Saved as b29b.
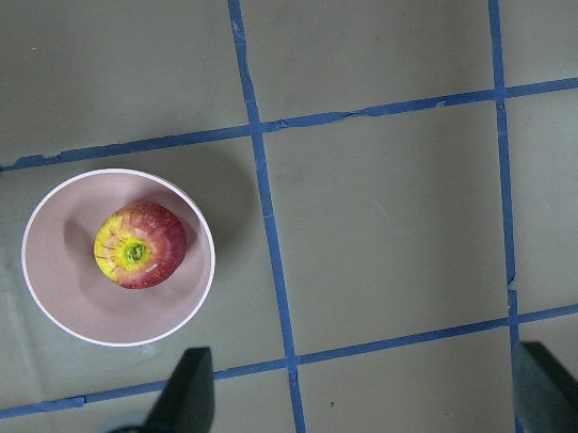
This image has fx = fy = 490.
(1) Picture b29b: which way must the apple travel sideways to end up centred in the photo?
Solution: Right.
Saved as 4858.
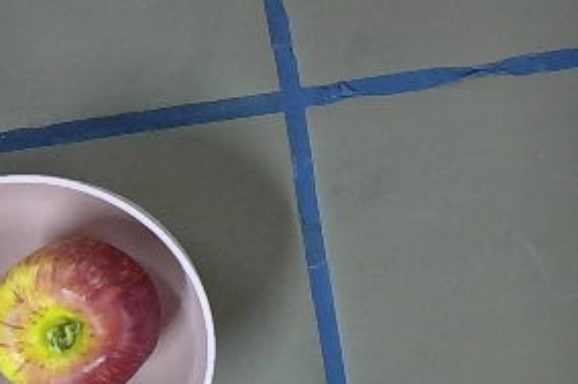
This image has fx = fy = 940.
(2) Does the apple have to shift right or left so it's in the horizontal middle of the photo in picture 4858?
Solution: Right.
